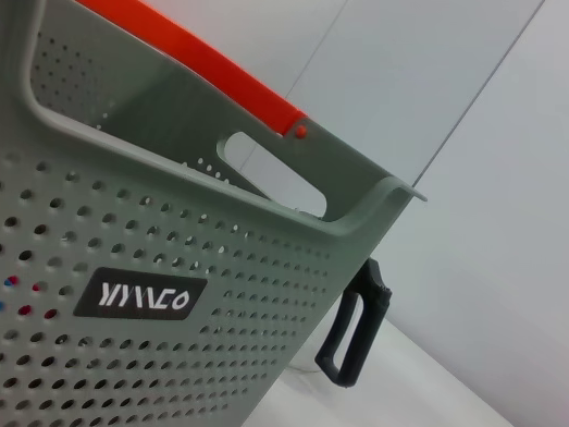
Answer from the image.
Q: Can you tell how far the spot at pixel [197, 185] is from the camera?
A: 238 millimetres
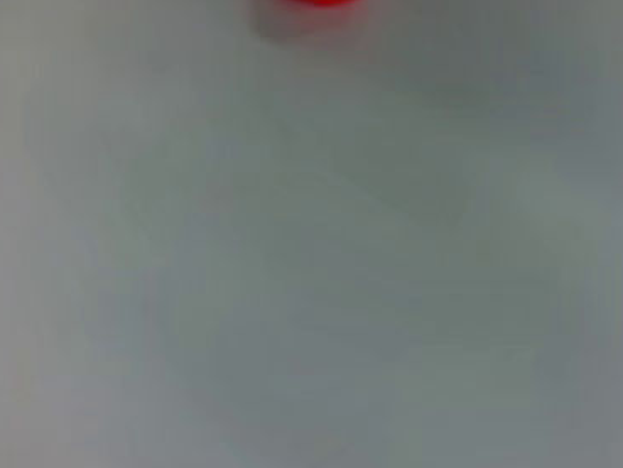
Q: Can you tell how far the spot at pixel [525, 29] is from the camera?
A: 201 millimetres
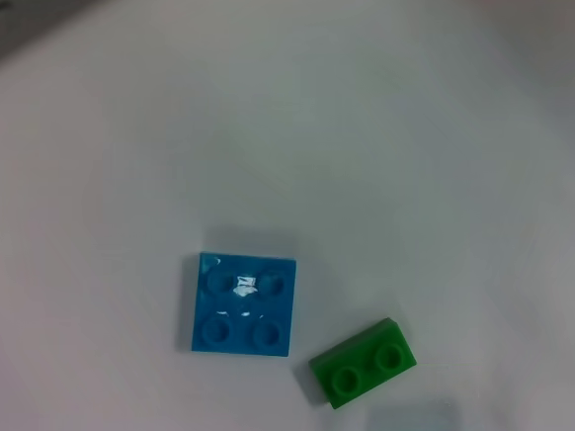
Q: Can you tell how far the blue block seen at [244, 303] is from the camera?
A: 192 millimetres
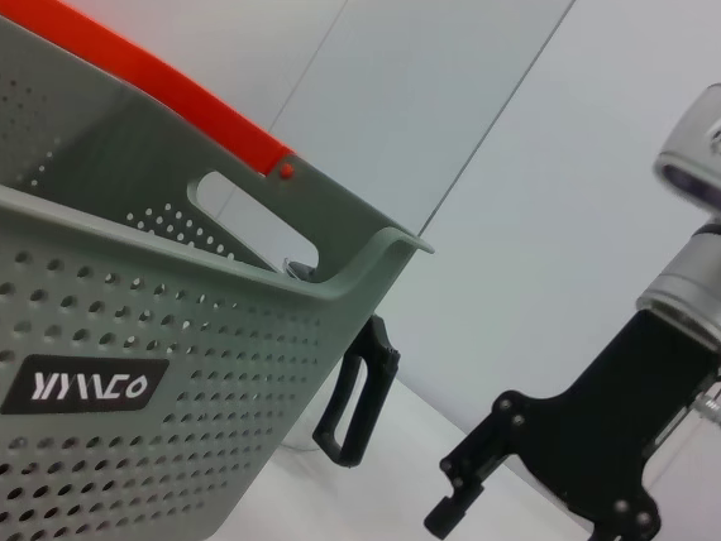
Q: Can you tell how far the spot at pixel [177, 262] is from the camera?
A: 242 millimetres
